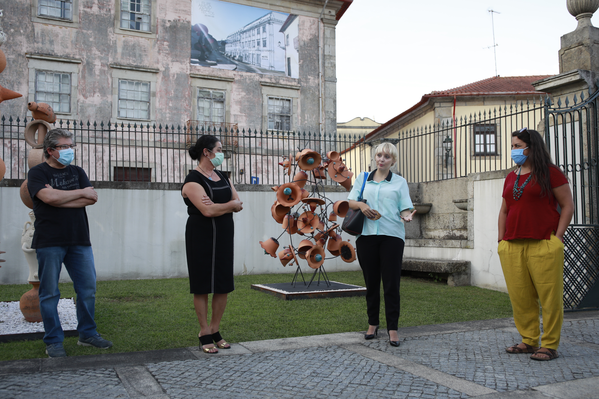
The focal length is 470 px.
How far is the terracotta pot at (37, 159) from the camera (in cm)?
459.4
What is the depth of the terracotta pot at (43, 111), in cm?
479.3
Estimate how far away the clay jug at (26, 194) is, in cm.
462.9
